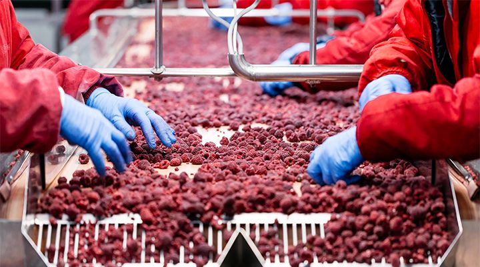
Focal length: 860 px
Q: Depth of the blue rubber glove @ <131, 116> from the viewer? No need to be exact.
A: Roughly 156 cm.
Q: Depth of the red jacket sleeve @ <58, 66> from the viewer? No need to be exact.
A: Roughly 158 cm.
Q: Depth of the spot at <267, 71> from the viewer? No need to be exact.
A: Roughly 162 cm.
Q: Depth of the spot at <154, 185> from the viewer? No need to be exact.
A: Roughly 137 cm.
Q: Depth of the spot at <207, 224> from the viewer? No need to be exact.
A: Roughly 133 cm.
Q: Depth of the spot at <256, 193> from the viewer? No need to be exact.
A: Roughly 133 cm.
